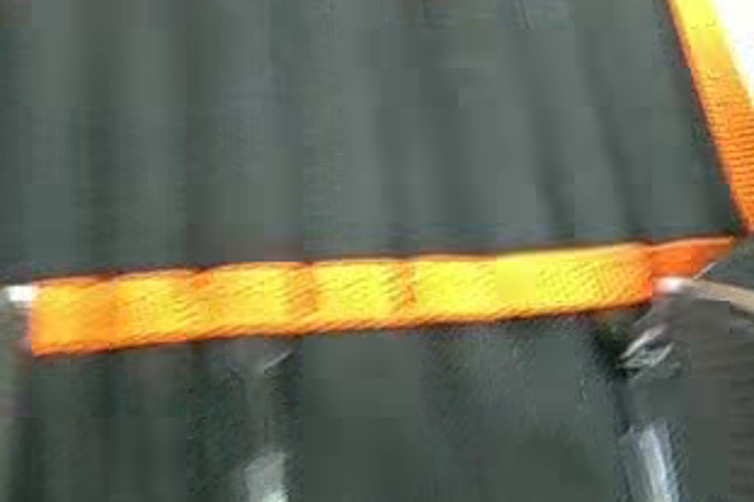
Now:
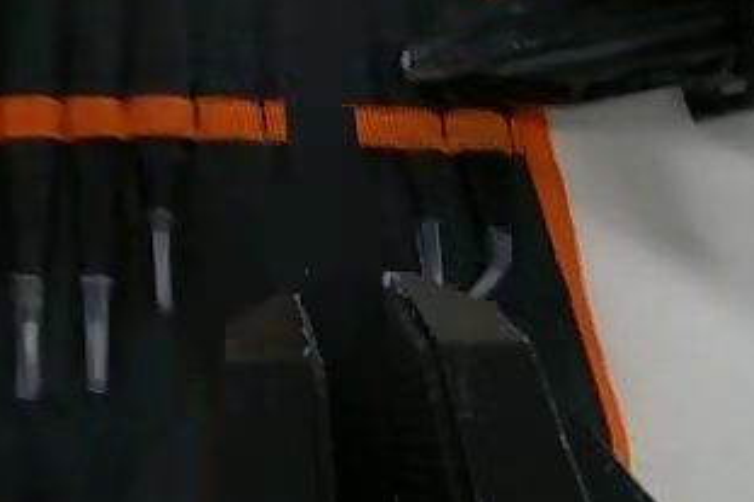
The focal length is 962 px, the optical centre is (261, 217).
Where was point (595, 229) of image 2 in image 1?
out of view
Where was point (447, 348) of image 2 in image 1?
on the gripper
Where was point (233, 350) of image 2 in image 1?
on the gripper
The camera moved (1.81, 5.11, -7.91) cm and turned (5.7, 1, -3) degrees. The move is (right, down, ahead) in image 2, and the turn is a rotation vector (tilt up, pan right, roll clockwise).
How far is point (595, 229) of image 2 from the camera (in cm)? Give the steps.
In image 1: out of view, so can't triangulate
Estimated depth ≈ 24.2 cm
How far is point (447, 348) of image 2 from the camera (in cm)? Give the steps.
In image 1: it moves with the camera, so can't triangulate
Estimated depth ≈ 7.5 cm
